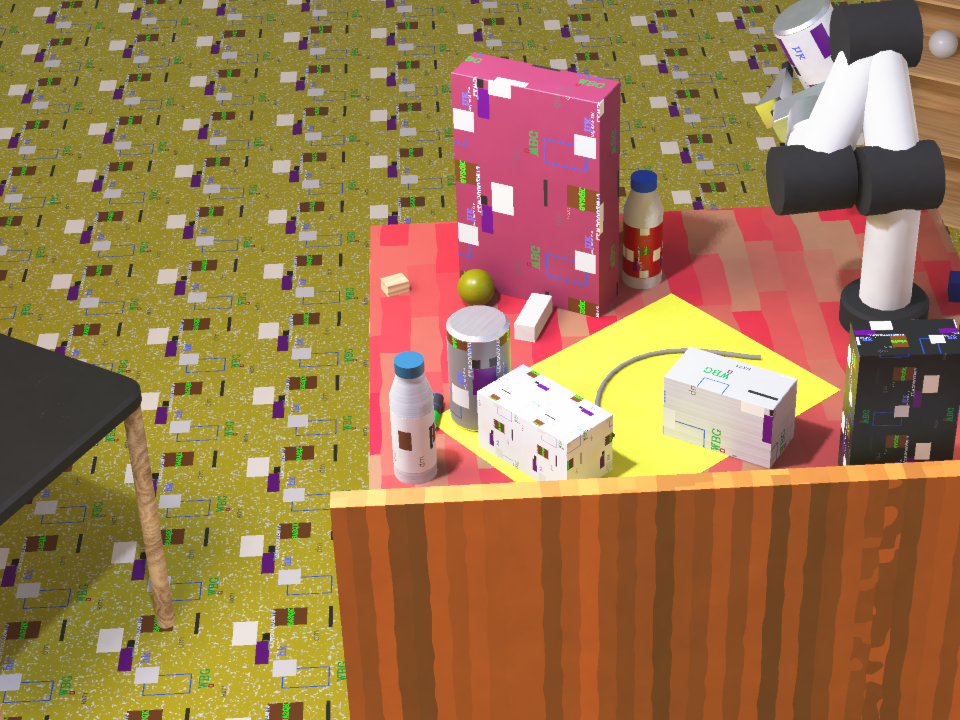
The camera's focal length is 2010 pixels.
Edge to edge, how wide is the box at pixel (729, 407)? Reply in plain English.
The true width of the box at pixel (729, 407) is 0.09 m.
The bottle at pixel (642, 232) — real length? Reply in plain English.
Based on the photo, the length of the bottle at pixel (642, 232) is estimated at 0.14 m.
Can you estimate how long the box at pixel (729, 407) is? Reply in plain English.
The span of the box at pixel (729, 407) along its longest direction is 0.14 m.
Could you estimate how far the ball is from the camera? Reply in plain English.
The ball sits 2.29 m from the camera.
